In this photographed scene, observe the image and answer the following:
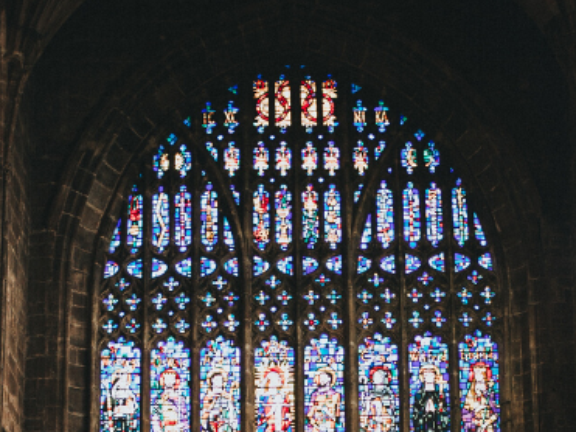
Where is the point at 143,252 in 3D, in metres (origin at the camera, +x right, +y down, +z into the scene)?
(-1.93, 0.49, 27.01)

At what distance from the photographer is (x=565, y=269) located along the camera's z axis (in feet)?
84.9

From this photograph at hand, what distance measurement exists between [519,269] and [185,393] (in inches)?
183

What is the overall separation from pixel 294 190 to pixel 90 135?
286cm

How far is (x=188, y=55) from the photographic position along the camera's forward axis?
1072 inches

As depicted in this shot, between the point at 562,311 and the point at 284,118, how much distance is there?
15.7 feet

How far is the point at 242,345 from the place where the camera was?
87.4 feet

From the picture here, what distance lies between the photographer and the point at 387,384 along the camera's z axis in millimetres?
26568

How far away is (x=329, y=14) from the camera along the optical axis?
27325mm

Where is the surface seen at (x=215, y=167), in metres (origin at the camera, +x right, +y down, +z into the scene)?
(-0.99, -0.66, 27.42)

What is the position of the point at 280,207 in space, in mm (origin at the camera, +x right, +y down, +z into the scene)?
(-105, -115, 27379)

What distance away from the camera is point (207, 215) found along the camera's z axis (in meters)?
27.3

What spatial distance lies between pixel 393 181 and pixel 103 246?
401cm

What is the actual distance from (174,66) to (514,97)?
4.56 metres

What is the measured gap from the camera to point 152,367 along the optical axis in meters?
26.6

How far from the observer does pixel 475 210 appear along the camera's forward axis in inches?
1065

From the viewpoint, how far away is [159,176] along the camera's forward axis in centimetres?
2736

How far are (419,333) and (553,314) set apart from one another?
1.91 metres
